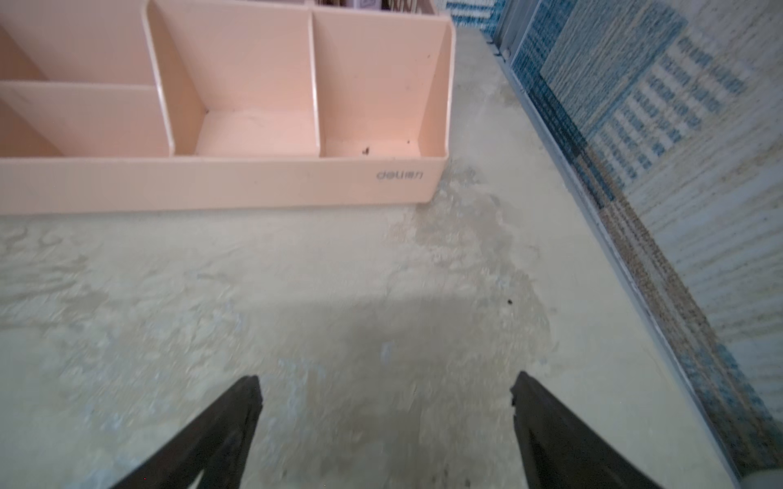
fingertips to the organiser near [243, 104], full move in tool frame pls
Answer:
left 0.103 meters, then up 0.083 meters, then forward 0.149 meters
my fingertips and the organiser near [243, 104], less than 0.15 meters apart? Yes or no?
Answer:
no
